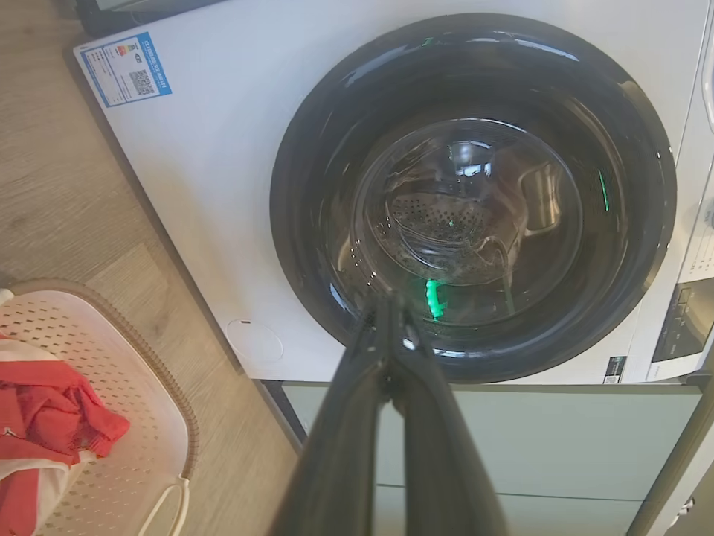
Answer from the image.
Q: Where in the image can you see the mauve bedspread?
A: I can't find the mauve bedspread in this picture.
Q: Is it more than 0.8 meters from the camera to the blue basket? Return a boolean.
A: I'd need a view that shows the blue basket, and this one doesn't.
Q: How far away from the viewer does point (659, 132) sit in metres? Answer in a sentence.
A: The camera is 0.310 meters from point (659, 132).
